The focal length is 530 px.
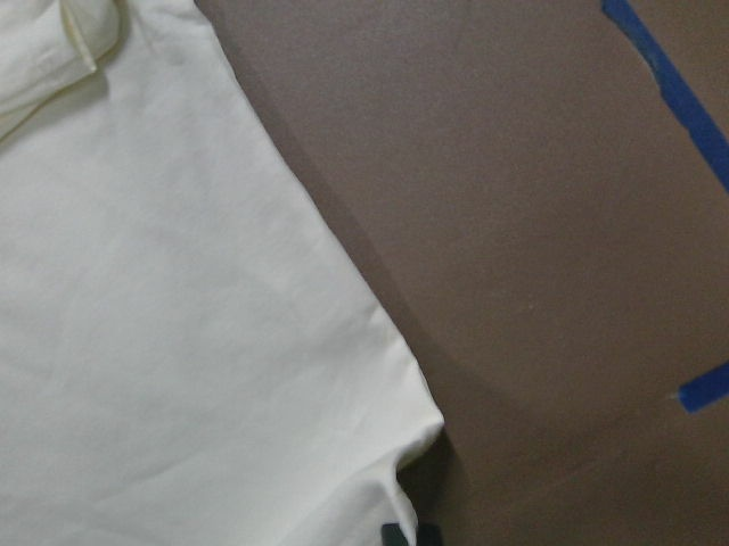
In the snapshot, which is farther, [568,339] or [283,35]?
[283,35]

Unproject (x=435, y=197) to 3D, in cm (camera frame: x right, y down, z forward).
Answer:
(2.8, -2.9, 20.8)

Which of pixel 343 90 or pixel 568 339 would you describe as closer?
pixel 568 339

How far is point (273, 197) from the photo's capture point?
21.8cm

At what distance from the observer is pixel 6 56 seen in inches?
9.23

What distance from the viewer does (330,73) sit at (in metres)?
0.220

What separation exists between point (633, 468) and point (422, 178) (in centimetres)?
13.2

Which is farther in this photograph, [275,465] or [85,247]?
[85,247]

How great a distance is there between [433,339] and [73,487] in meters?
0.164

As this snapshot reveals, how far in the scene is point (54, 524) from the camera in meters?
0.221

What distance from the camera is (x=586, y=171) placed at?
20.0 centimetres

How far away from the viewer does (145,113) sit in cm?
23.3

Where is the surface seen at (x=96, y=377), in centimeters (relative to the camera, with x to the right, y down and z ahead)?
(-11.5, 4.5, 22.4)

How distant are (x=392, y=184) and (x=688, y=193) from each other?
110 mm

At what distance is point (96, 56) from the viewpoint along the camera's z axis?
9.27 inches

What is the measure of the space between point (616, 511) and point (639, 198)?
114mm

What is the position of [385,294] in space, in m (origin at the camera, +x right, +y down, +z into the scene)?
(0.008, 0.009, 0.209)

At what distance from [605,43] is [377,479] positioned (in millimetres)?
182

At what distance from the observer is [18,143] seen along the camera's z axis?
0.243 meters

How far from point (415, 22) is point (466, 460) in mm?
175

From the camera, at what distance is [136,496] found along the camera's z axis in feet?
0.713
